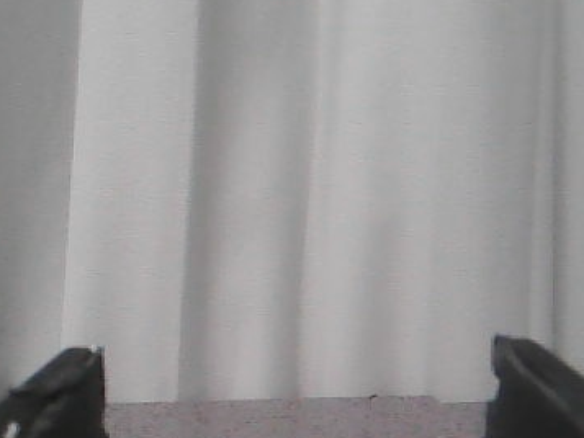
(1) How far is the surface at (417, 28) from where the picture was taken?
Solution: Around 58.6 cm.
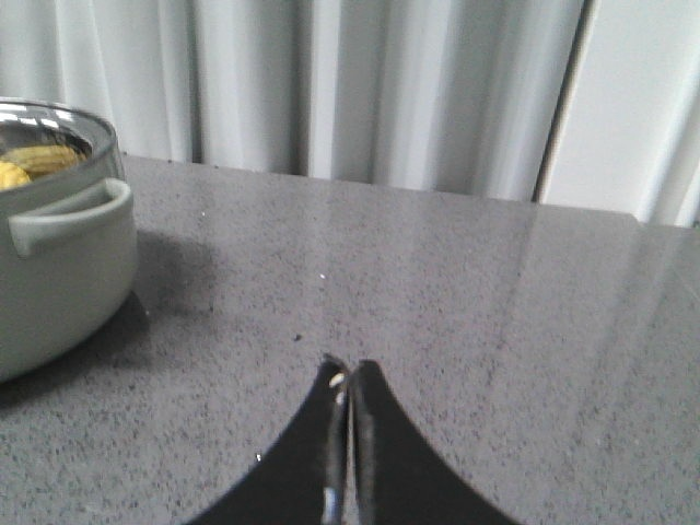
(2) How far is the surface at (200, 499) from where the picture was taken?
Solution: Around 28.2 cm.
